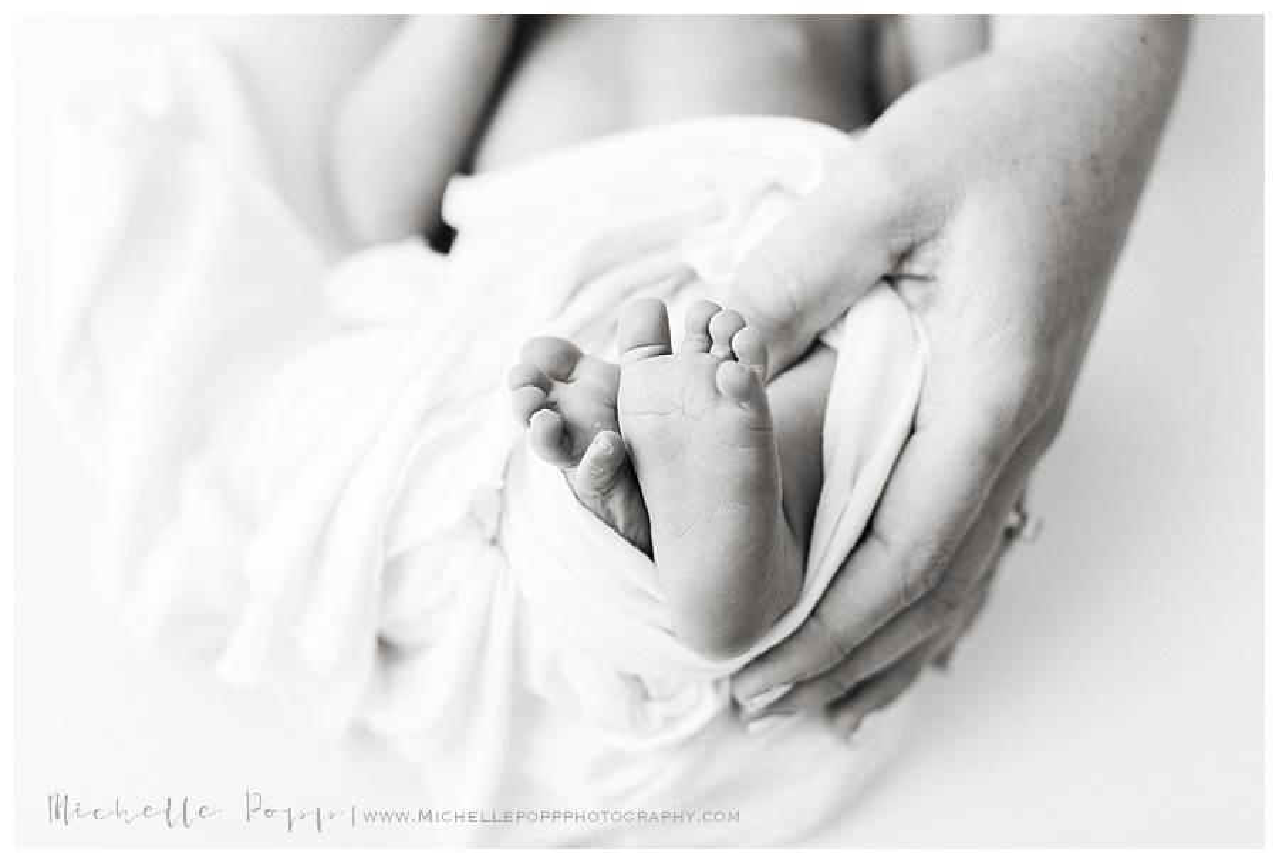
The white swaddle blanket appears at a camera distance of 0.40 m.
